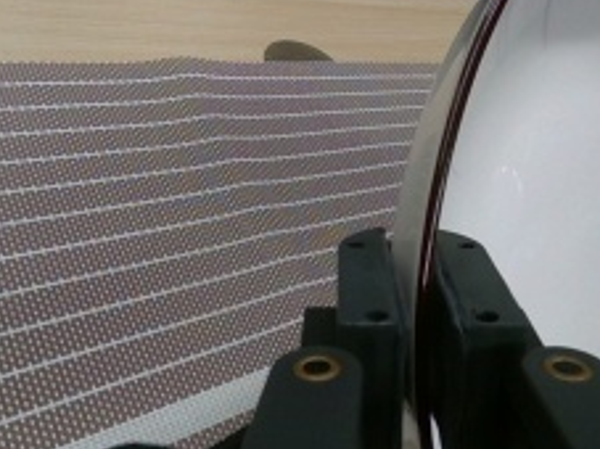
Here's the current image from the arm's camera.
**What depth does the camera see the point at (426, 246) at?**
3.5 in

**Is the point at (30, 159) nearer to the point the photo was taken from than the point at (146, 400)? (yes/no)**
no

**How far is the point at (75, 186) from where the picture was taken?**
8.6 in

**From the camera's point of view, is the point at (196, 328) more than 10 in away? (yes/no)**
no

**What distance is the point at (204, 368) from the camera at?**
7.7 in

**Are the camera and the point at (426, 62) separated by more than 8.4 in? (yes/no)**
yes

